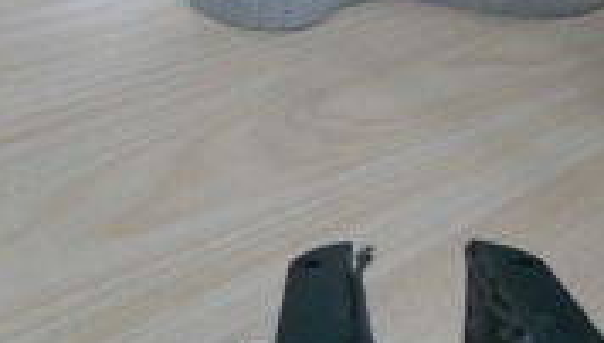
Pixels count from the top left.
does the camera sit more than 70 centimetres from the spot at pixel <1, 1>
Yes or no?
no

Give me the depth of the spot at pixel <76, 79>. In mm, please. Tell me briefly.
The spot at pixel <76, 79> sits 253 millimetres from the camera.

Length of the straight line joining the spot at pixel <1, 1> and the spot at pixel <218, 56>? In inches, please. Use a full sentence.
The real-world distance between the spot at pixel <1, 1> and the spot at pixel <218, 56> is approximately 3.3 inches.

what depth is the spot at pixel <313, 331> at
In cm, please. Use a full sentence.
Seen from the camera, the spot at pixel <313, 331> lies at a depth of 8.0 centimetres.

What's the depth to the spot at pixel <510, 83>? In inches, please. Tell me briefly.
The depth of the spot at pixel <510, 83> is 11.4 inches.

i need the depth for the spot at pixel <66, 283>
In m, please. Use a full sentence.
Along the camera's viewing axis, the spot at pixel <66, 283> is 0.180 metres out.

